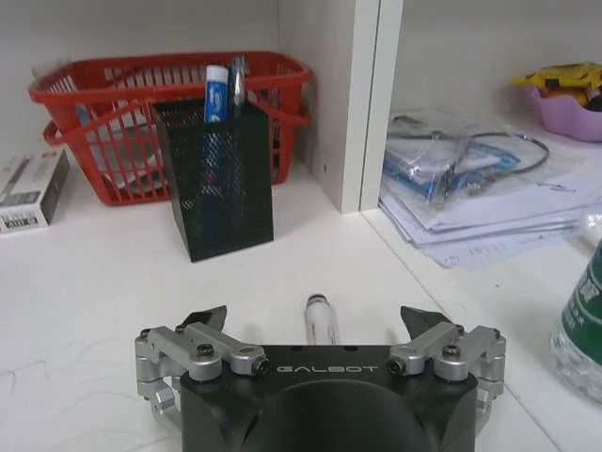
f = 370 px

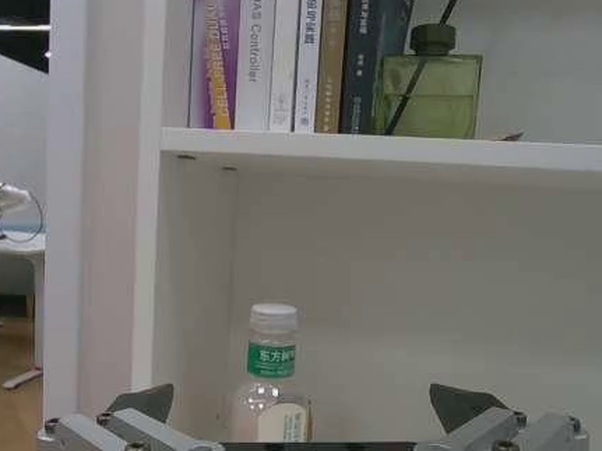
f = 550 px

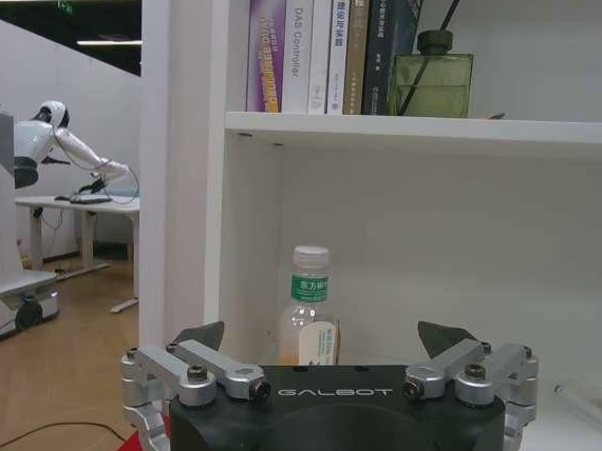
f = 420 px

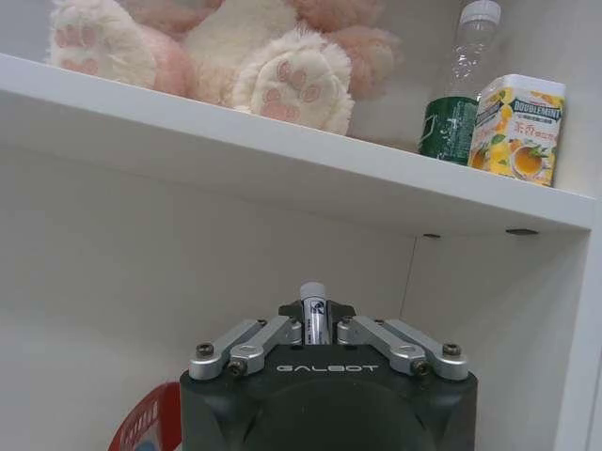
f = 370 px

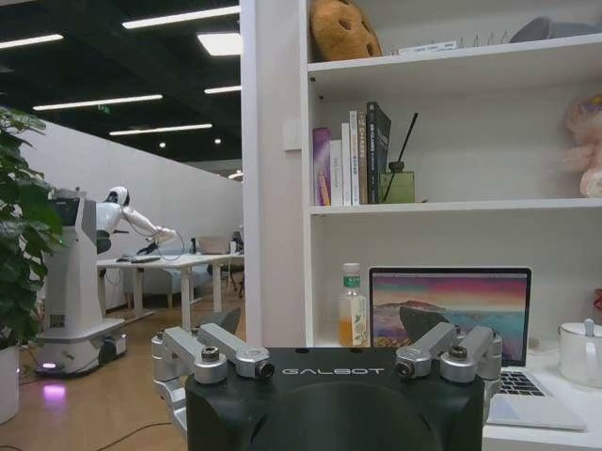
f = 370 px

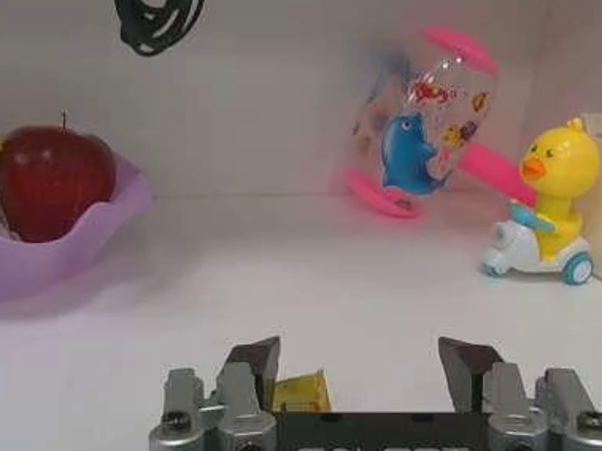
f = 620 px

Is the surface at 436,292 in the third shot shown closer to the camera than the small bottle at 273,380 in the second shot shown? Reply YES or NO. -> NO
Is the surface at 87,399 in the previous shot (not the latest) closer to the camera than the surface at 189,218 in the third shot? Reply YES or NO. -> NO
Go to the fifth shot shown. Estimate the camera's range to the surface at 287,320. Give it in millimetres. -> around 1159 millimeters
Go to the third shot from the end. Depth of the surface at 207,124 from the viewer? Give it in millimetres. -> around 185 millimeters
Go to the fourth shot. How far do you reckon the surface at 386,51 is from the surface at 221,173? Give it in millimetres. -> around 170 millimeters
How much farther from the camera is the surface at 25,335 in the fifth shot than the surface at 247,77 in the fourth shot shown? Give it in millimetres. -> 1871 millimeters
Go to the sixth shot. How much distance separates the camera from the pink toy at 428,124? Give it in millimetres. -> around 525 millimeters
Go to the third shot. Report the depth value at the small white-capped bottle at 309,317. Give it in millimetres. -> around 450 millimeters
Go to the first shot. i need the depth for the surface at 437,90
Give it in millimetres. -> around 577 millimeters
